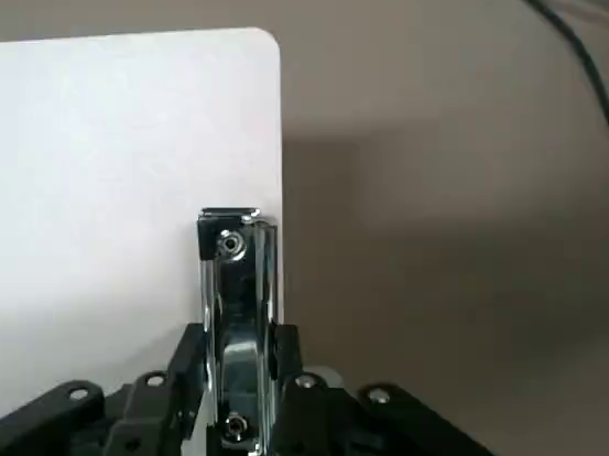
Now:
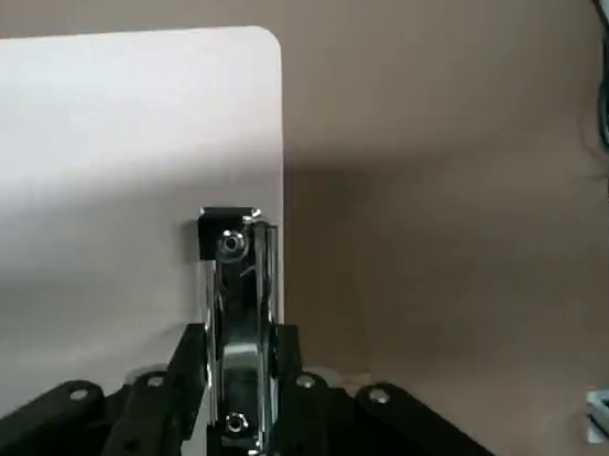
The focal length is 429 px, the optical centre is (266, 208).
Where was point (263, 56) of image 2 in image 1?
moved
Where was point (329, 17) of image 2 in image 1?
[286, 211]
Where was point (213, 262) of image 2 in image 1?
moved
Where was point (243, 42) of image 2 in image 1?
moved
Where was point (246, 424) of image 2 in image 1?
moved
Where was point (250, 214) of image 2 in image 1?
moved
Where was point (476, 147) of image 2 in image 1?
[507, 369]
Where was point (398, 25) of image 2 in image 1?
[380, 217]
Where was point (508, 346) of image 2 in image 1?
out of view
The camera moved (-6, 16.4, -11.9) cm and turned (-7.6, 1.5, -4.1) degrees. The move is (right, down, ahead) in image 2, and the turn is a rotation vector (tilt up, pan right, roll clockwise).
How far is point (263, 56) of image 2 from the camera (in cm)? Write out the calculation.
Same point in image 1: it moved, so can't triangulate
Depth by eye ≈ 20.1 cm
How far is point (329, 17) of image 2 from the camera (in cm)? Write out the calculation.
Same point in image 1: (286, 211)
Lens distortion: small
With the camera's turn undone = (286, 211) rotated by (7.6, -1.5, 4.1) degrees = (277, 155)
Shift in y = 155 - 17 = 138 px
Pixels from centre = 155 - 208 = -53 px
Depth = (focal length · move down - pixels from centre · move ahead) / shift = (429 · 16.4 - (-53) · (-11.9)) / 138 = (7035.6 - 630.7) / 138 = 6404.9 / 138 = 46.4 cm
